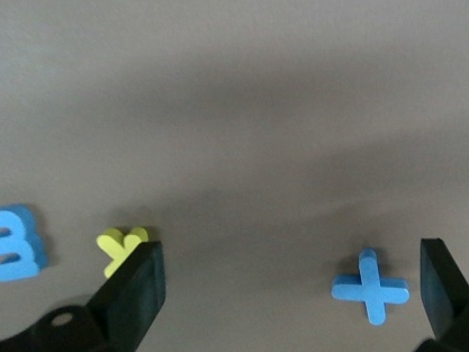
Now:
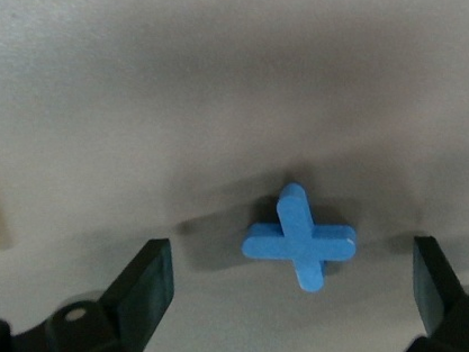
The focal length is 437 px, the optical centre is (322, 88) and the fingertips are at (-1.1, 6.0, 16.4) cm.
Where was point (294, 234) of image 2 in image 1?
[368, 284]
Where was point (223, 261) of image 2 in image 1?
[316, 301]
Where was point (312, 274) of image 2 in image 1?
[378, 312]
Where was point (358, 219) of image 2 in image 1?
[410, 275]
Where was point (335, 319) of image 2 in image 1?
[392, 347]
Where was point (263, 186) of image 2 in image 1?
[348, 249]
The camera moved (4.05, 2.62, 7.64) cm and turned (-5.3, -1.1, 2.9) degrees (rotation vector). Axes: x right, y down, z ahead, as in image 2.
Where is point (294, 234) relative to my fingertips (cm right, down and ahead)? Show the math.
Same point in image 1: (368, 284)
Lens distortion: small
Without the rotation = (368, 284) rotated by (5.3, 1.1, -2.9) degrees = (383, 235)
Parallax in x = 383 - 294 = 89 px
Pixels from centre = 383 - 322 = 61 px
Depth = (focal length * move right - pixels from centre * move ahead) / parallax = (437 * 4.05 - 61 * 7.64) / 89 = (1769.85 - 466.04) / 89 = 1303.81 / 89 = 14.6 cm
Right of the camera = (x - centre x) * depth / focal length = (294 - 322) * 14.6 / 437 = -0.9 cm
Down from the camera = (y - centre y) * depth / focal length = (234 - 88) * 14.6 / 437 = 4.9 cm
From the fingertips = (right, down, depth) - fingertips = (-0.9, 4.9, 14.6) - (-1.1, 6.0, 16.4) = (0.2, -1.1, -1.8) cm
Between the fingers? maybe
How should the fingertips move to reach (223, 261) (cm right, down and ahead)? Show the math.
Same point in image 1: (316, 301)
Lens distortion: small
Without the rotation = (316, 301) rotated by (5.3, 1.1, -2.9) degrees = (334, 253)
Parallax in x = 334 - 223 = 111 px
Pixels from centre = 334 - 322 = 12 px
Depth = (focal length * move right - pixels from centre * move ahead) / parallax = (437 * 4.05 - 12 * 7.64) / 111 = (1769.85 - 91.68) / 111 = 1678.17 / 111 = 15.1 cm
Right of the camera = (x - centre x) * depth / focal length = (223 - 322) * 15.1 / 437 = -3.4 cm
Down from the camera = (y - centre y) * depth / focal length = (261 - 88) * 15.1 / 437 = 6.0 cm
From the fingertips = (right, down, depth) - fingertips = (-3.4, 6.0, 15.1) - (-1.1, 6.0, 16.4) = (-2.3, 0.0, -1.3) cm
Between the fingers? maybe
